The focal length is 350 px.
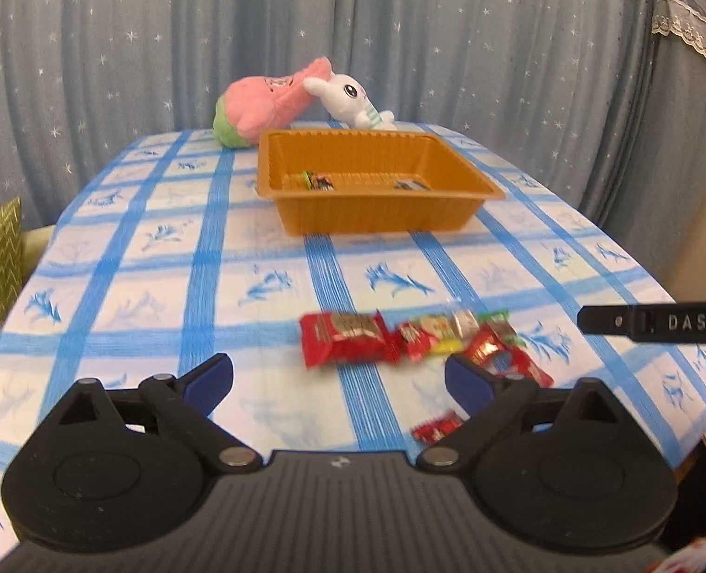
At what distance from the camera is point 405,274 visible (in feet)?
1.09

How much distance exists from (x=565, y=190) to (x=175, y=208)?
1.30 metres

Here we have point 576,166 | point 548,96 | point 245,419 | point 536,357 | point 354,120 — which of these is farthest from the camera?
point 576,166

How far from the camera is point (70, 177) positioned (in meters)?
0.67

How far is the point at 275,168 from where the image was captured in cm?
42.4

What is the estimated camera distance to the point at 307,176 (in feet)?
1.44

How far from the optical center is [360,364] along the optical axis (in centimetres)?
24.6

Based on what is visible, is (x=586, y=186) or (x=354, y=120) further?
(x=586, y=186)

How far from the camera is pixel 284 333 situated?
262mm

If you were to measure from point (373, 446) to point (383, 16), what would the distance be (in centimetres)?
88.1

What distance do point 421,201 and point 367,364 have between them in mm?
188

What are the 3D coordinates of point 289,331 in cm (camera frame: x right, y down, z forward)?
(-4.9, 3.5, 26.5)

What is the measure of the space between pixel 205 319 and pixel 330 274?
0.12 m

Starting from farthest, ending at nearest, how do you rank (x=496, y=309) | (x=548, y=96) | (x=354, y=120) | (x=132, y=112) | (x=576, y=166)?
(x=576, y=166), (x=548, y=96), (x=132, y=112), (x=354, y=120), (x=496, y=309)

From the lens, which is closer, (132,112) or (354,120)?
(354,120)

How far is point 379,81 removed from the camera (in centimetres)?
76.3

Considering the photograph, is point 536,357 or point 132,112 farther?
point 132,112

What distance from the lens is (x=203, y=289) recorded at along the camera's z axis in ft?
0.95

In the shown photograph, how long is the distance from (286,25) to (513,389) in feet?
2.87

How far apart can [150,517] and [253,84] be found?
650 mm

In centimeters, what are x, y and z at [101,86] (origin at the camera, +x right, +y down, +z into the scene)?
(-61.6, -49.0, 57.4)

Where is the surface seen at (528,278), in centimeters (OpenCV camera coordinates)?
(19.3, -0.8, 34.6)

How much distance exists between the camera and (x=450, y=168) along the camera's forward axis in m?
0.45
